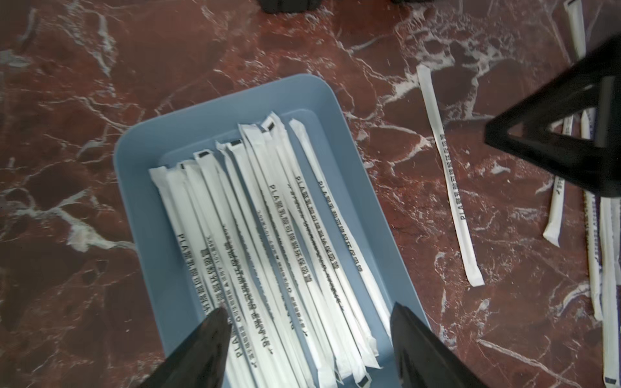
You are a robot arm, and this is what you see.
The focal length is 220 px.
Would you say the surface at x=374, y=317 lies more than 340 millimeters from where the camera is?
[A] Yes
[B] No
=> B
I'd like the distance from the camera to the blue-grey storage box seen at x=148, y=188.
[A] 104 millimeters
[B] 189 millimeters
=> B
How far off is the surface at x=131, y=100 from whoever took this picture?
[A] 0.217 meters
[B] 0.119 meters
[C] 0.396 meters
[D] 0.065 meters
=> A
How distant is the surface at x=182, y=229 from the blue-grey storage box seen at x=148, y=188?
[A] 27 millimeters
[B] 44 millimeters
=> B
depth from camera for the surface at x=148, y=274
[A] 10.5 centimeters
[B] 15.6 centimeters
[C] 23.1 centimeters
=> B
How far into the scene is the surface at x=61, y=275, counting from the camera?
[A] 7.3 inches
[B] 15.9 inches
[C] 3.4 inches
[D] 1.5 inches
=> A
